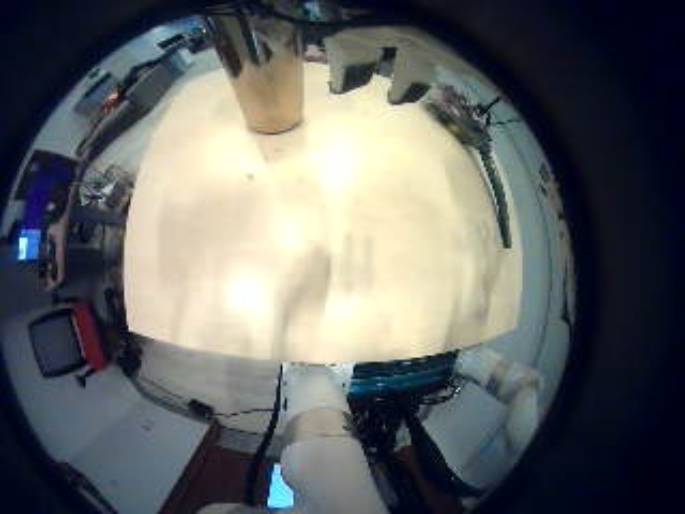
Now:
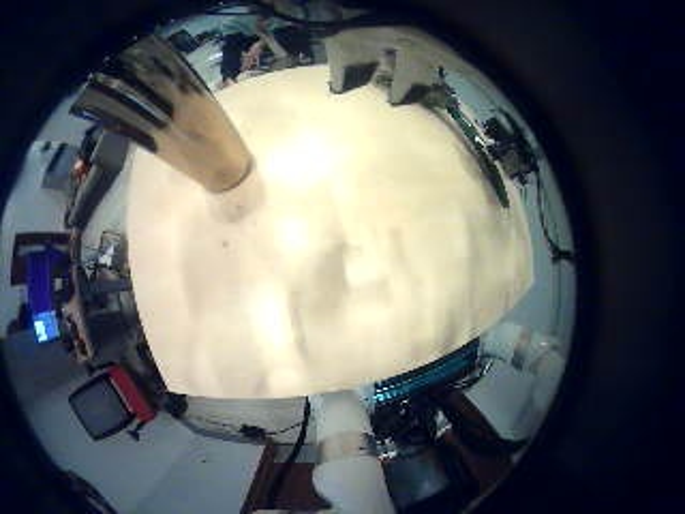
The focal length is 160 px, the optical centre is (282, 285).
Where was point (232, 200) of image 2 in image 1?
[268, 143]
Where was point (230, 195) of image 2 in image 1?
[267, 139]
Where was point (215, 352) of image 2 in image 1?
[196, 288]
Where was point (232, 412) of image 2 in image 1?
[185, 383]
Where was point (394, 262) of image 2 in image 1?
[403, 244]
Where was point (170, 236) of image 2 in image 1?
[191, 160]
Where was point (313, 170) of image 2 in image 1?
[351, 145]
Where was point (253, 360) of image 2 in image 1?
[238, 305]
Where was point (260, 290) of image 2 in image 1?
[270, 229]
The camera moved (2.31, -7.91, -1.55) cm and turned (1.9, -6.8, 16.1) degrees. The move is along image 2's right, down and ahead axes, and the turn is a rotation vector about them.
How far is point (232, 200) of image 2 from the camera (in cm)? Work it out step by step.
Same point in image 1: (268, 143)
Lens distortion: too large to triangulate
Estimated depth ~ 24.6 cm
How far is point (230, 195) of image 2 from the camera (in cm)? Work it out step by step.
Same point in image 1: (267, 139)
Lens distortion: too large to triangulate
Estimated depth ~ 24.6 cm
